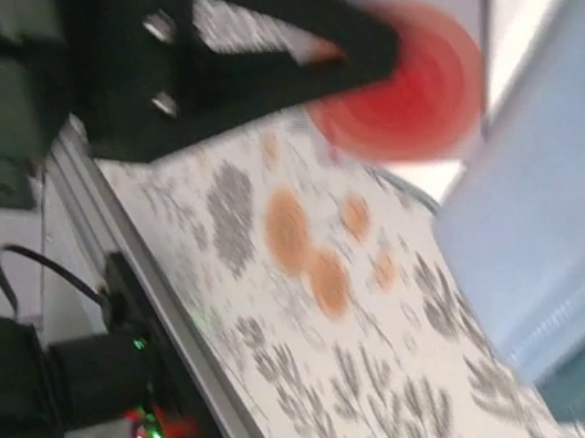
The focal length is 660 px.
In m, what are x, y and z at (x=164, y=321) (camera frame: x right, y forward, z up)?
(-0.086, 0.472, -0.072)

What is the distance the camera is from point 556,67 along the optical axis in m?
0.16

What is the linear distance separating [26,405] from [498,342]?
321 millimetres

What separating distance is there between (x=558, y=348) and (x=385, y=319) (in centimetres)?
10.4

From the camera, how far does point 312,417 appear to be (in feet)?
1.04

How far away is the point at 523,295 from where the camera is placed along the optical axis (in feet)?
0.56

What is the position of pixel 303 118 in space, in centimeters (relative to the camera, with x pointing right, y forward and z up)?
(0.6, 29.9, 4.4)

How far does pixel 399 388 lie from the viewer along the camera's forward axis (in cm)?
25.6

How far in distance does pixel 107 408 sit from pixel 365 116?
32.4 centimetres

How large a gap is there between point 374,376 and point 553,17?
16.2 cm

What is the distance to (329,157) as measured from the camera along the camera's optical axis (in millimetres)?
285

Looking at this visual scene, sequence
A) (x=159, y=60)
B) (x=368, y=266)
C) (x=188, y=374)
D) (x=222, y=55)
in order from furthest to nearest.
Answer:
(x=188, y=374), (x=368, y=266), (x=222, y=55), (x=159, y=60)

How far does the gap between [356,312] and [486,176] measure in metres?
0.11

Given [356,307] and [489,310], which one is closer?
[489,310]

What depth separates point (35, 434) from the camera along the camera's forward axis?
0.41 m

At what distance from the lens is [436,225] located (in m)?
0.21

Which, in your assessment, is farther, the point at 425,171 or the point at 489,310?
the point at 425,171

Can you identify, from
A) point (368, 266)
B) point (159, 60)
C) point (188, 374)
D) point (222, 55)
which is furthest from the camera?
point (188, 374)

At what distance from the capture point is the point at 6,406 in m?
0.40

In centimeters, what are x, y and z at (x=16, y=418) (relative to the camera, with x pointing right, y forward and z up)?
(-15.8, 40.5, -11.8)

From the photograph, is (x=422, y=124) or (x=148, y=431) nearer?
(x=422, y=124)

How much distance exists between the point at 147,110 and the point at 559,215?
11.2cm

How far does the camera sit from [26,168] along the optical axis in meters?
0.17
